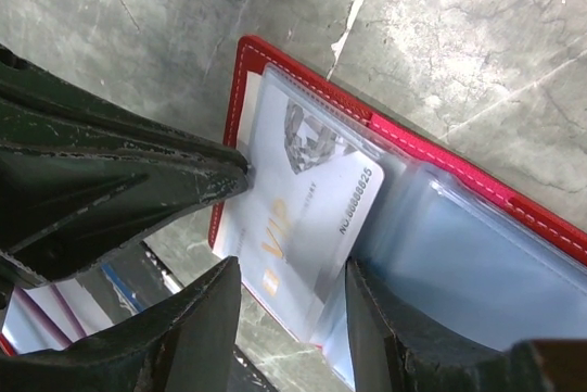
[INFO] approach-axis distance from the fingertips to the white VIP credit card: 0.6 inches
